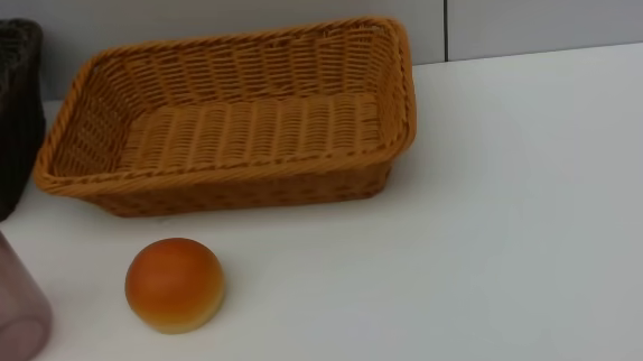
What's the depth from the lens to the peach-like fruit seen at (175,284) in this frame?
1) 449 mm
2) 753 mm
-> 1
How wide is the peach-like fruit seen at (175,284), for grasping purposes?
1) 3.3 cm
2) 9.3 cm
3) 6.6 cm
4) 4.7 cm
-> 3
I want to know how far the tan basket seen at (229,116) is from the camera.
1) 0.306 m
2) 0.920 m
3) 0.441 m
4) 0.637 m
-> 4
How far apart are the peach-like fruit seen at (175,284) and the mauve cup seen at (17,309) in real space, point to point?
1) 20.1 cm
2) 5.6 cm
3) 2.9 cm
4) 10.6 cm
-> 4
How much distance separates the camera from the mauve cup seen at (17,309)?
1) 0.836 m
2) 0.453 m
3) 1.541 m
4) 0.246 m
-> 2
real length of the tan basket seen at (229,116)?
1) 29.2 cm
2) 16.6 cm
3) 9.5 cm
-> 1
